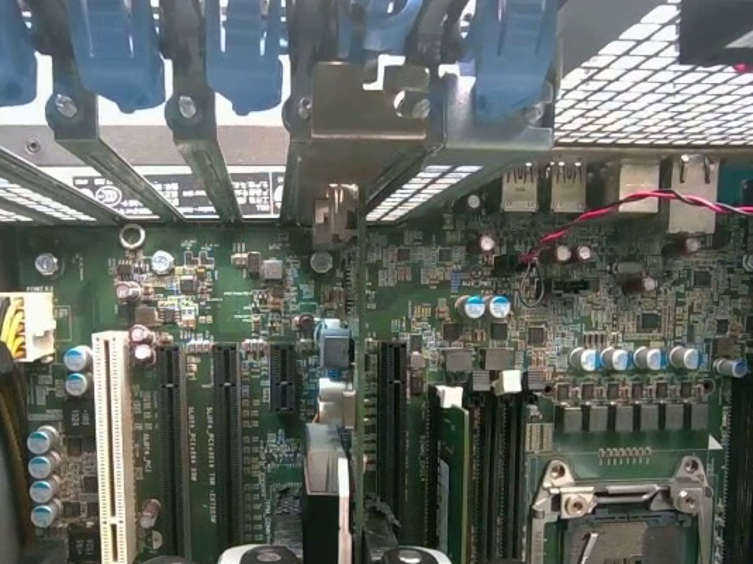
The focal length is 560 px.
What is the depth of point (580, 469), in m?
0.22
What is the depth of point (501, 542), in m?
0.22
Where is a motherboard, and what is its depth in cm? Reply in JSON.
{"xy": [531, 409], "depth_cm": 21.7}
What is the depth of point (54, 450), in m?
0.20
